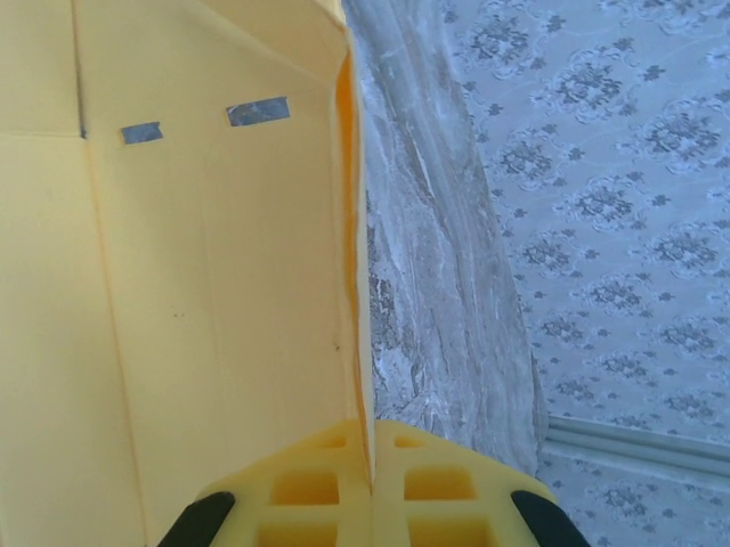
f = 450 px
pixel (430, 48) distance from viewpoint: 35.7 cm
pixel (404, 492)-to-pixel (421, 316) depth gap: 27.7 cm
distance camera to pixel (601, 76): 36.9 cm
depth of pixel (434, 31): 36.2 cm
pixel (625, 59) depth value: 35.4 cm
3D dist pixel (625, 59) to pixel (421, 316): 26.4 cm
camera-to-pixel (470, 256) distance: 41.5 cm
